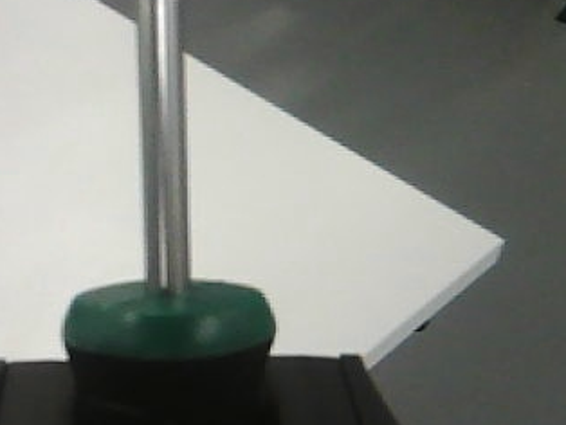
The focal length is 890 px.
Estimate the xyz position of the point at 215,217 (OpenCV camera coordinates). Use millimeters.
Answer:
(-45, 3, 598)

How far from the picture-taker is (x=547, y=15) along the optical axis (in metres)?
2.51

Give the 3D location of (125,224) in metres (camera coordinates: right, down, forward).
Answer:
(-0.104, 0.008, 0.582)

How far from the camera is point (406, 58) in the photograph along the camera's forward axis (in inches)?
89.07

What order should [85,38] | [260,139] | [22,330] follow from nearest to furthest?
[22,330], [260,139], [85,38]

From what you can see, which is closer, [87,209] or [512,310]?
[87,209]

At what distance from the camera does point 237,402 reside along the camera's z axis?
10.5 centimetres

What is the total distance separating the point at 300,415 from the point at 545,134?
6.774 ft

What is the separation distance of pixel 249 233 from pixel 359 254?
2.84 inches

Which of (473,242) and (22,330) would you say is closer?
(22,330)

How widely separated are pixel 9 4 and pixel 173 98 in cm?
73.5

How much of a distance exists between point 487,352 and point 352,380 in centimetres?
149.9

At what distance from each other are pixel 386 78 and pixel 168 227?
83.12 inches

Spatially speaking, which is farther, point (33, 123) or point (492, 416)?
point (492, 416)

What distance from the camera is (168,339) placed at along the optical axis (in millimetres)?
103

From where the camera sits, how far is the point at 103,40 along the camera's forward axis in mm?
759

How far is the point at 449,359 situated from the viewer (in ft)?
5.03

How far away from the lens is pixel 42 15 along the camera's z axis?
30.61 inches

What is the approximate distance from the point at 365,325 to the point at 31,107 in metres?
0.31

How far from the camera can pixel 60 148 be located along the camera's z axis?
634 millimetres

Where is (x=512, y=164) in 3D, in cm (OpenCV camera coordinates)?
(48.2, -10.2, 197.2)

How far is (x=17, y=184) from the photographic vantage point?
0.60 meters

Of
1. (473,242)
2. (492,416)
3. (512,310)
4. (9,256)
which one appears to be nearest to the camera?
(9,256)
